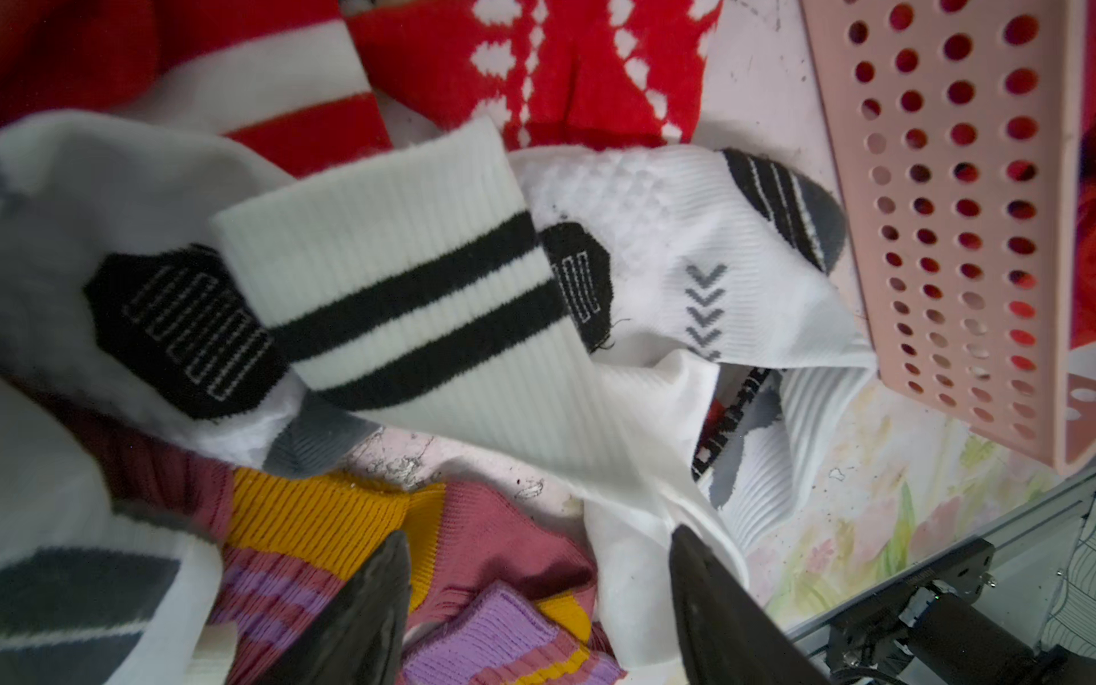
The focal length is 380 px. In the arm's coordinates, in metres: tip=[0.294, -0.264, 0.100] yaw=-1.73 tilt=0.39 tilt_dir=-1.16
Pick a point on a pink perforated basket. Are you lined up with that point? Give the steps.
Pink perforated basket: at (949, 81)
Where the gripper would land: (495, 443)
Offset right in the picture: about 0.164 m
Offset up in the picture: about 0.120 m
Picture right, in the arm's axes = (cos(yaw), sin(yaw)) = (cos(-1.73), sin(-1.73)) = (-0.159, -0.987)
Picture up, in the arm's axes = (-sin(yaw), cos(yaw)) = (0.987, -0.159)
Move = offset right * picture right + offset up * picture up = 0.164 * (-0.159, -0.987) + 0.120 * (0.987, -0.159) = (0.092, -0.181) m
Target = tip + move = (0.294, -0.264) + (0.092, -0.181) = (0.386, -0.445) m
Length of the move = sqrt(0.092^2 + (-0.181)^2) = 0.203 m
Lined up (within 0.02 m)? 0.203 >= 0.02, so no
